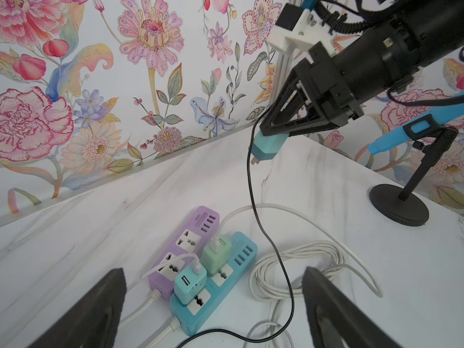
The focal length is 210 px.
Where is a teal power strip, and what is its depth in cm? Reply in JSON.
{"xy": [193, 313], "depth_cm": 27.8}
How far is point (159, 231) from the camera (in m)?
0.41
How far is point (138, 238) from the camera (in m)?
0.40
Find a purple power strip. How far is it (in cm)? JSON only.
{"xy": [199, 228], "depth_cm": 38.4}
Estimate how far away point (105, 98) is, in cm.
45.9
